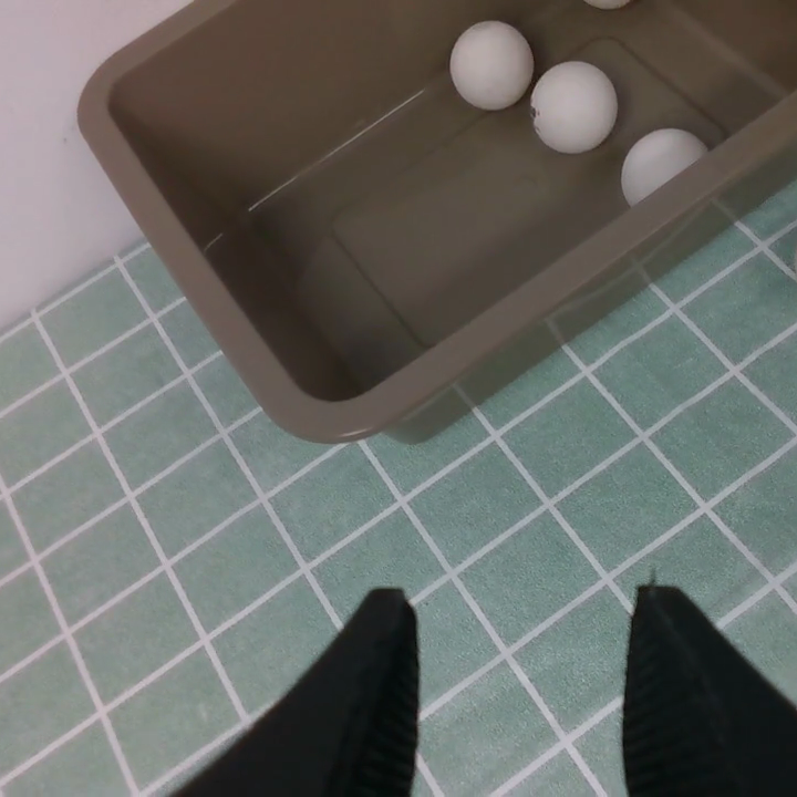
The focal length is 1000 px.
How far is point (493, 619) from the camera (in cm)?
38.9
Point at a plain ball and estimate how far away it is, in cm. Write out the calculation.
Pixel: (492, 57)
Opposite edges: (449, 65), (532, 65)
Size in pixels = 532 - 449 = 83 px
Real size: about 4.0 cm
Depth = focal length * real size / size in pixels = 1000 * 4.0 / 83 = 48.2 cm
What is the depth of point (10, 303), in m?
0.494
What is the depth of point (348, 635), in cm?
10.1
